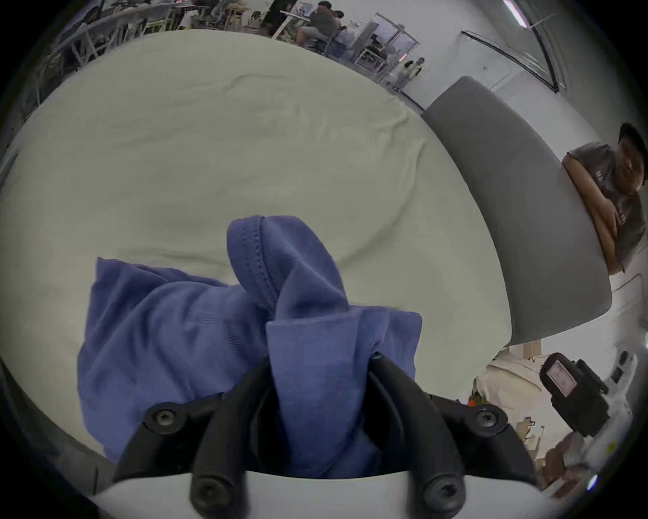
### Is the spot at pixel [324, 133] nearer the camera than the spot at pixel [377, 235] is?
no

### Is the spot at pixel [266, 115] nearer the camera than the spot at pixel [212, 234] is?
no

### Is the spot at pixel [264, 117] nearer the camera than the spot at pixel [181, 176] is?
no

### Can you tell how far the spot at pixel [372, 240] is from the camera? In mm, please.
230 mm.

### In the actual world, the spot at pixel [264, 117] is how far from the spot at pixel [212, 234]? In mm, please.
Around 212 mm, point to point.

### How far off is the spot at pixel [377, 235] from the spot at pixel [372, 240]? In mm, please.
They're about 15 mm apart.

